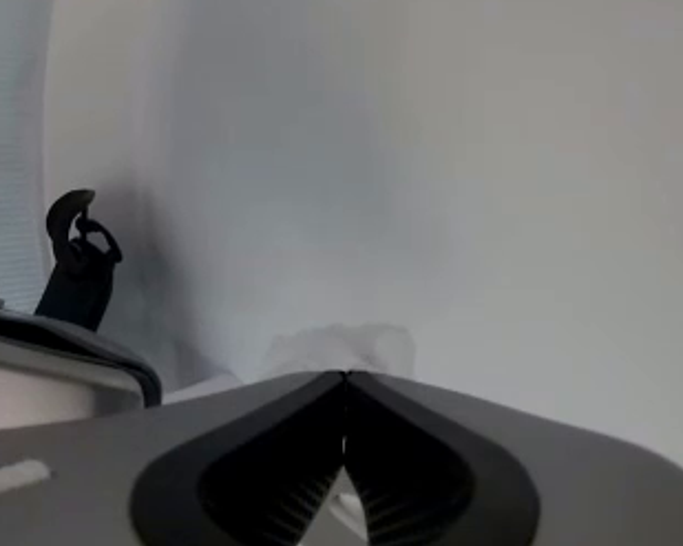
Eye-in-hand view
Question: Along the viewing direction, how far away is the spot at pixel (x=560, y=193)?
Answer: 18.8 centimeters

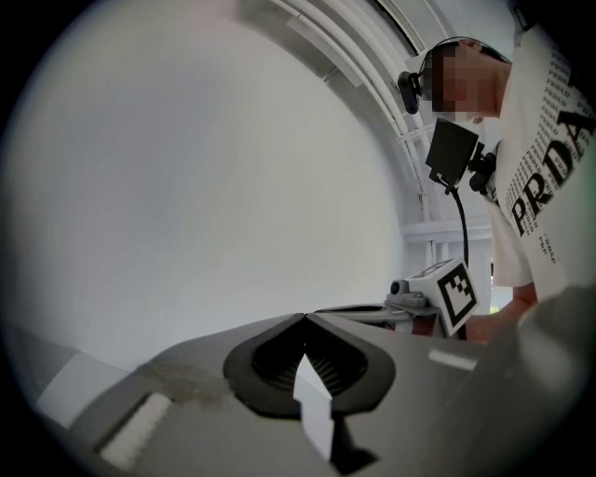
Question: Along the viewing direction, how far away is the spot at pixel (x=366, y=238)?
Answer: 92.5 centimeters

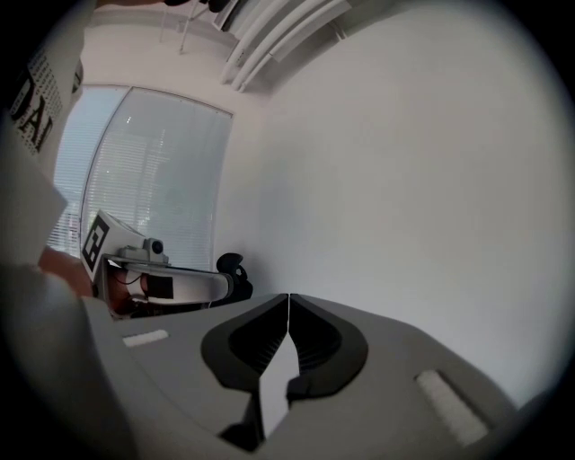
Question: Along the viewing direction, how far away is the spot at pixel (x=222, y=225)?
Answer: 111.3 centimeters

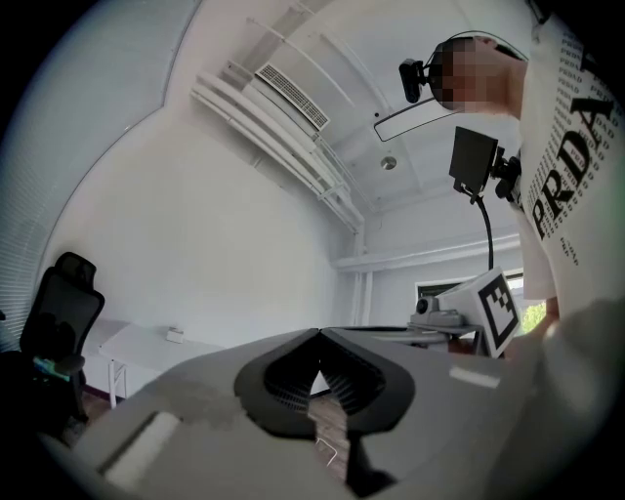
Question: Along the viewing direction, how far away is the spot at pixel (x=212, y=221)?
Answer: 124.3 centimeters

